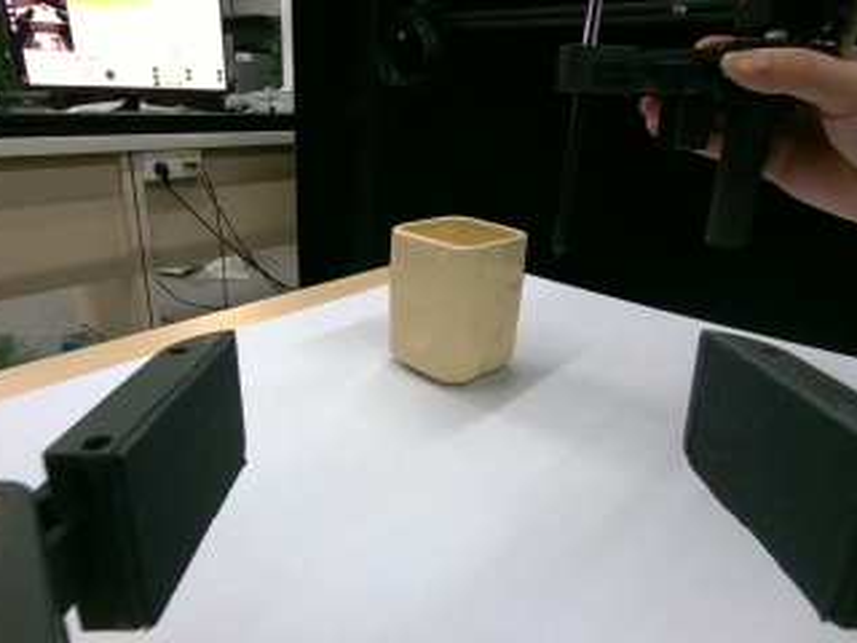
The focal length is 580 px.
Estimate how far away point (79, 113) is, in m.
1.05
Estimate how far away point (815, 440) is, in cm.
7.3
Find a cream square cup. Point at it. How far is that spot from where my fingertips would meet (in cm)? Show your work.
Where the fingertips would meet: pixel (473, 354), depth ≈ 11.2 cm
Cream square cup: pixel (456, 298), depth ≈ 40.7 cm
Ahead = object depth − fingertip depth = 40.7 − 11.2 = 29.5 cm
Right of the fingertips ≈ 1.7 cm
Down from the fingertips ≈ -2.1 cm
Distance = √(ahead² + right² + down²) = √(29.5² + 1.7² + (-2.1)²) = 29.6 cm
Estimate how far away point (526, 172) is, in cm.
127.0
